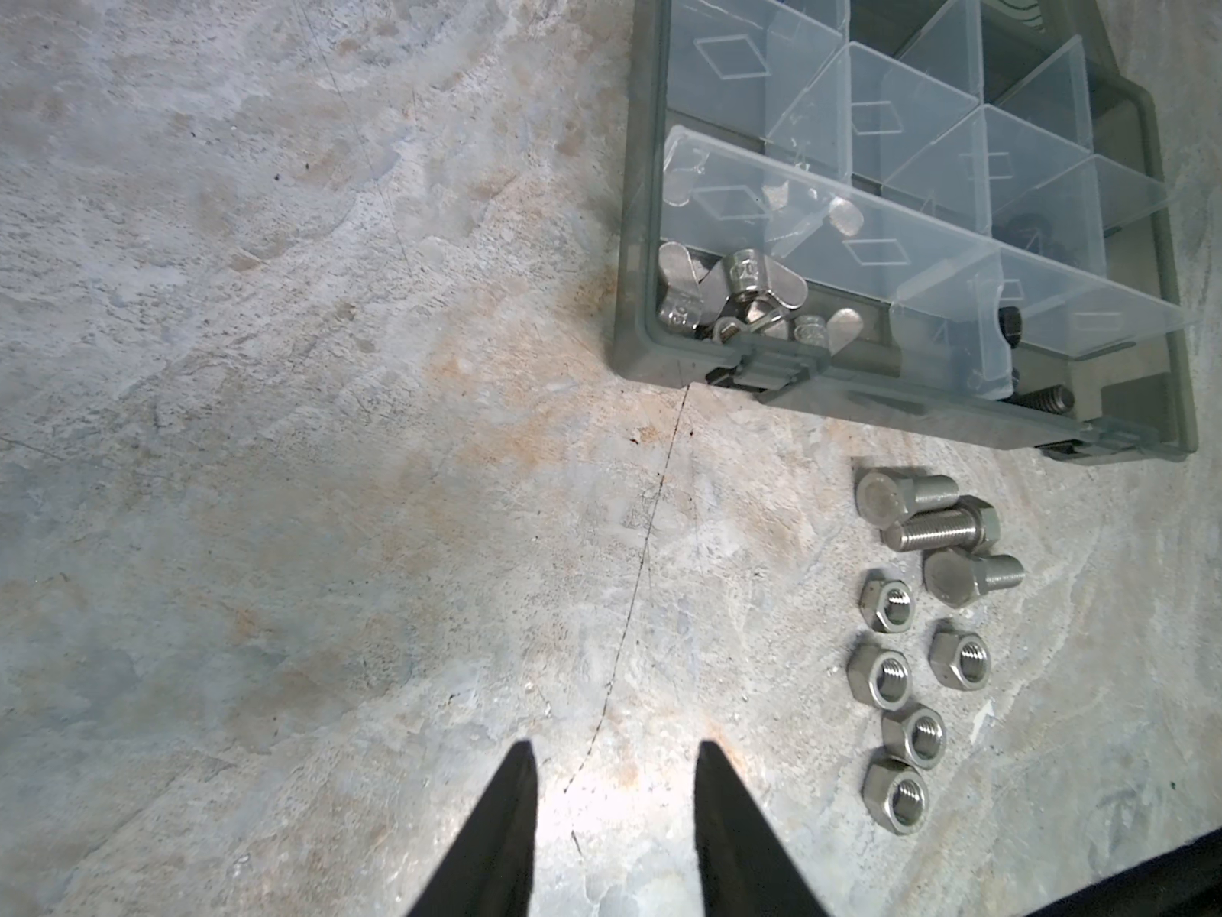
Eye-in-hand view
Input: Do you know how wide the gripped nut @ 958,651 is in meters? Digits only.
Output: 0.029
